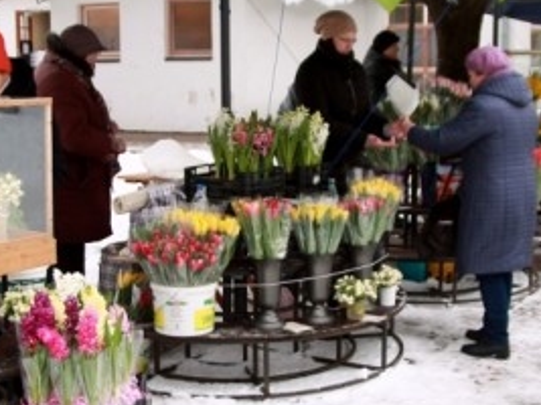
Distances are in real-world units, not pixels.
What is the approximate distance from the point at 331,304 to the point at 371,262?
0.31m

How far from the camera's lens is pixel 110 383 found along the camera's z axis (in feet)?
11.8

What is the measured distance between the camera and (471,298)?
7.22m

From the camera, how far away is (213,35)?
19582mm

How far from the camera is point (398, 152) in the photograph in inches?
271

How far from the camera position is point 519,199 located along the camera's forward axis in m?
5.69

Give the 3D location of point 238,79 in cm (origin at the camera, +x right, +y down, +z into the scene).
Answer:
(-59, -224, 1920)

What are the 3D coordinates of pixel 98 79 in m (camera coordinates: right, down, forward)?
(-3.42, -2.43, 20.90)

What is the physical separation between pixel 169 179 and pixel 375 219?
4.56 feet

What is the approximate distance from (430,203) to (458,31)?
4.97 metres

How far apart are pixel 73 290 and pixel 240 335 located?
1448 millimetres

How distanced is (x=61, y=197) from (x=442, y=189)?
3.00 m

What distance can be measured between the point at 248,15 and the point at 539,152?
12730mm

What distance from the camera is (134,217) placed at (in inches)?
207

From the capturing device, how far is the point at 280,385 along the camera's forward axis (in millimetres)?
5369

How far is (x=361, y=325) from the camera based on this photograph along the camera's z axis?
5.36m

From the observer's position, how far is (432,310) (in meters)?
6.95

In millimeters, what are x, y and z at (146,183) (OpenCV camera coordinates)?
(-763, -118, 6478)
